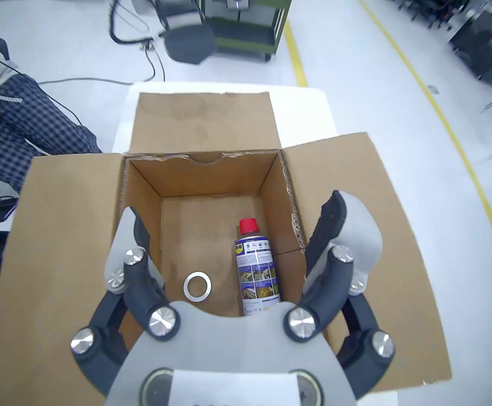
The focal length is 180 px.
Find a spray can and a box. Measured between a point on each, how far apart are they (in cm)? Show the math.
Spray can: pixel (258, 282), depth ≈ 27.5 cm
Box: pixel (205, 162), depth ≈ 28.9 cm
Offset in the image plane ≈ 20.1 cm
Depth offset = 28.9 - 27.5 = 1.4 cm
Straight-line distance = sqrt(offset in the image plane^2 + depth offset^2) = sqrt(20.1^2 + 1.4^2) = 20.1 cm
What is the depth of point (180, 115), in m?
0.286
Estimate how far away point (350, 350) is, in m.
0.064
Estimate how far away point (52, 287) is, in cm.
18.1
